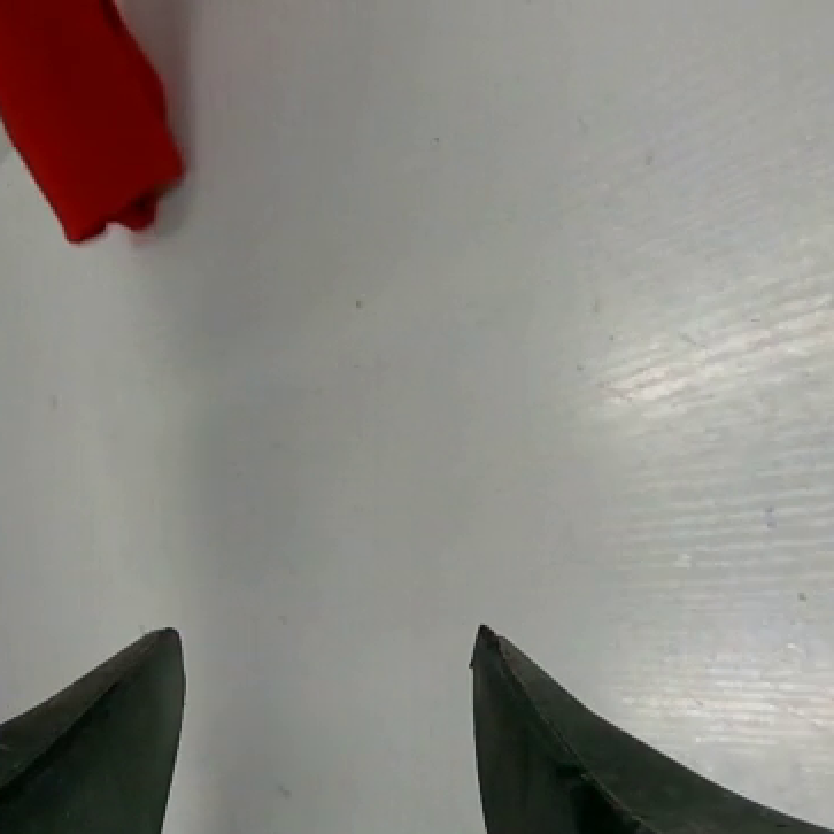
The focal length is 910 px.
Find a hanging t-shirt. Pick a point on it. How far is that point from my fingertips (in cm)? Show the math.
Where the fingertips would meet: pixel (324, 659), depth: about 14.9 cm
Hanging t-shirt: pixel (76, 104), depth: about 38.6 cm
Ahead = object depth - fingertip depth = 38.6 - 14.9 = 23.7 cm
Right of the fingertips: about -11.5 cm
Down from the fingertips: about -20.9 cm
Straight-line distance = sqrt(ahead^2 + right^2 + down^2) = sqrt(23.7^2 + (-11.5)^2 + (-20.9)^2) = 33.6 cm
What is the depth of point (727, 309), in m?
0.239
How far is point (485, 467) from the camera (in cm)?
30.7
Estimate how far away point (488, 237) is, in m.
0.293
